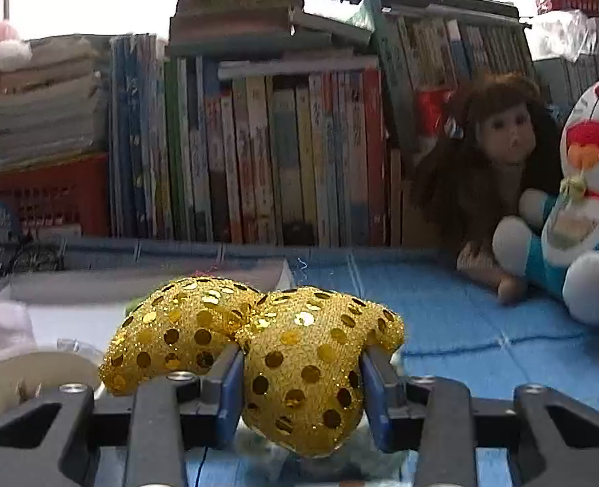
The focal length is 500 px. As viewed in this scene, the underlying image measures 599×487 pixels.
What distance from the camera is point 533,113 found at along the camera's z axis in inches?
19.66

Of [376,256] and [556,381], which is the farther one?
[376,256]

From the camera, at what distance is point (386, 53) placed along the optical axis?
1.986 ft

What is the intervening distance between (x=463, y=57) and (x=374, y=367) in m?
0.617

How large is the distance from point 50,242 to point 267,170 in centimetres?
31.2

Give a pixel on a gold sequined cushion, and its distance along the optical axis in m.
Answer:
(302, 371), 0.127 m

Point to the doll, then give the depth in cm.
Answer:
(499, 157), 50.8 cm

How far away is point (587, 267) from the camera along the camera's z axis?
1.092 ft

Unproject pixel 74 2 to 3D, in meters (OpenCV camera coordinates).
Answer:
(-0.420, -0.447, 0.781)

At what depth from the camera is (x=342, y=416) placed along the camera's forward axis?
12.4cm

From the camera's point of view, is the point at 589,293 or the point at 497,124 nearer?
the point at 589,293

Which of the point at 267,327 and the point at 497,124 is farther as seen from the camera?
the point at 497,124

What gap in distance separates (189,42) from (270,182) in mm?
216

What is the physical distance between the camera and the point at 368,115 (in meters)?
0.617

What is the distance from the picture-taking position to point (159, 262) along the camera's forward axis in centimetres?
60.2

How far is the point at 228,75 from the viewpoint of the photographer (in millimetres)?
610

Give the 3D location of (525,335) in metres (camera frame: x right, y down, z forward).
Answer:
(0.190, 0.077, 0.383)

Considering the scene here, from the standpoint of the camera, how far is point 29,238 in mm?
614

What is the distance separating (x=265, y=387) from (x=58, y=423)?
0.205 ft
